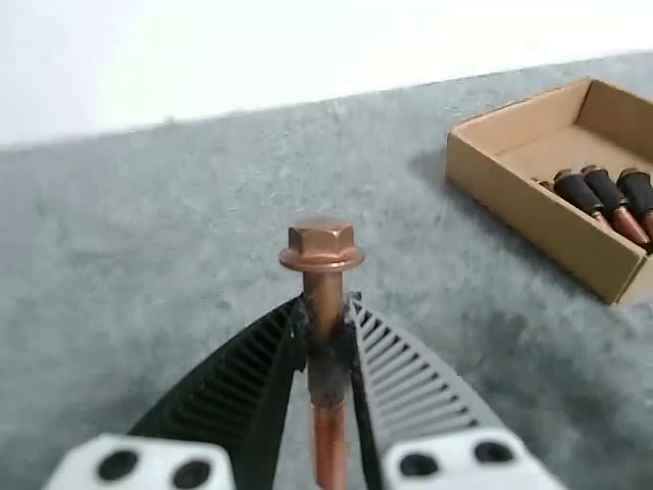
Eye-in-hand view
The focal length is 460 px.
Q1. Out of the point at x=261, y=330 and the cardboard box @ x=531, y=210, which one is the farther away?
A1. The cardboard box @ x=531, y=210.

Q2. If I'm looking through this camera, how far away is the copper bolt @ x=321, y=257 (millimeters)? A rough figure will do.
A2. 121 mm.

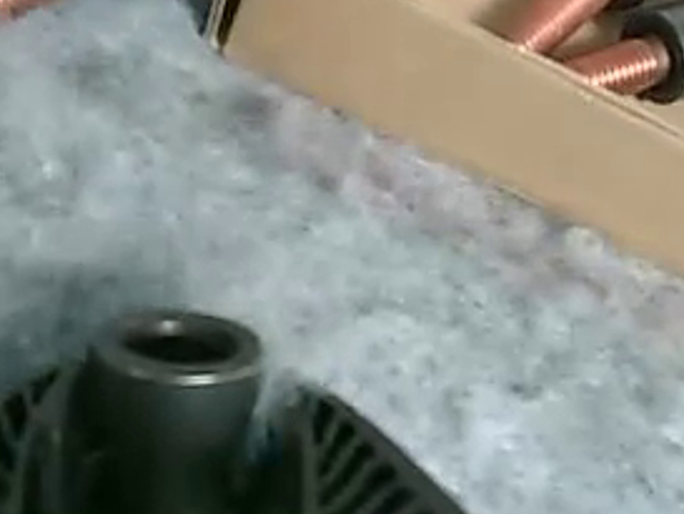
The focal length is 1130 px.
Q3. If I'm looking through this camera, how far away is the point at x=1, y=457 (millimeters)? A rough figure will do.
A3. 109 mm.

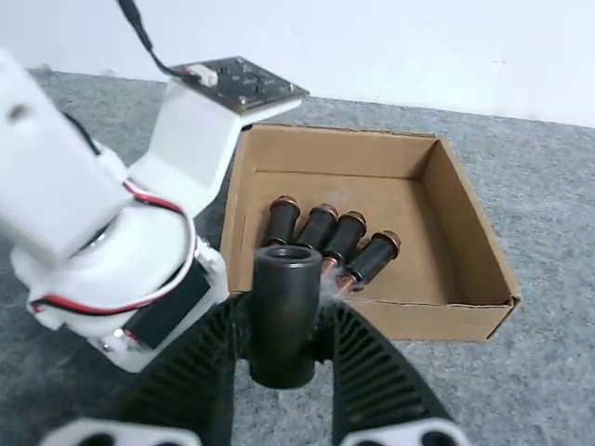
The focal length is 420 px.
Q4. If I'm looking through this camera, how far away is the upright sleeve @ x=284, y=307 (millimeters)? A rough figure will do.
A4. 102 mm.

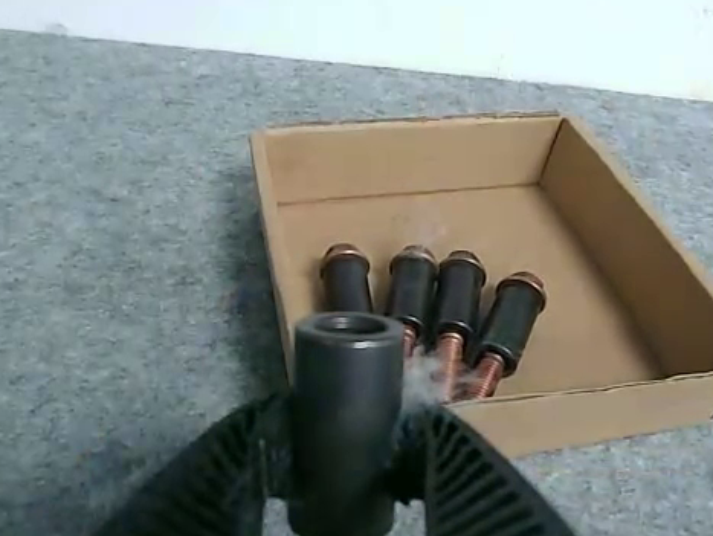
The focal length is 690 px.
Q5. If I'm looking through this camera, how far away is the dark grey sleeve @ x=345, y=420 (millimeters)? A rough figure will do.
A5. 102 mm.

